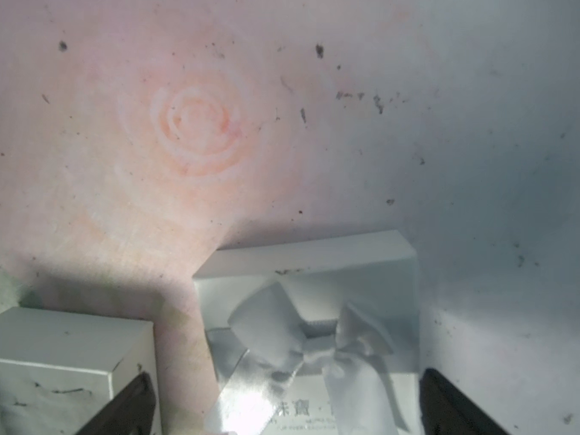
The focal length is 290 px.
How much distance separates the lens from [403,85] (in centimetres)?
10.4

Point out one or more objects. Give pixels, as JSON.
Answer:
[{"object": "silver bow", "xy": [309, 344]}]

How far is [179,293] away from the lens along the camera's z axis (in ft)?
0.42

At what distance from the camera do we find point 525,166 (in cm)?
10.8

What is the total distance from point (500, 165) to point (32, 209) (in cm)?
19.2

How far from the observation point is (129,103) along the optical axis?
0.362 feet

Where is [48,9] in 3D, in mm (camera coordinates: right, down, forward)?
(-90, -72, 104)

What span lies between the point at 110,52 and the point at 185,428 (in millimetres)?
166

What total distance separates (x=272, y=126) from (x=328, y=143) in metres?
0.02

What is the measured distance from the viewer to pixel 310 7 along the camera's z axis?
0.10m

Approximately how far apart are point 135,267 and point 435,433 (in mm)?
126

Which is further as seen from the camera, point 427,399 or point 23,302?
point 23,302

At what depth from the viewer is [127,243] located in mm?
125

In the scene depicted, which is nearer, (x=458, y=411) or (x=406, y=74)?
(x=458, y=411)

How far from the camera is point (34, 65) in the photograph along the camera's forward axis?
0.357 ft

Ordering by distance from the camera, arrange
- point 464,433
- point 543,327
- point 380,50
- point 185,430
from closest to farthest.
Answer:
point 464,433 < point 380,50 < point 543,327 < point 185,430

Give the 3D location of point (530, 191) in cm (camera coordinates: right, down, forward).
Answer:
(8.8, -0.9, 11.0)

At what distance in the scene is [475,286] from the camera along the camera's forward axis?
12.0cm
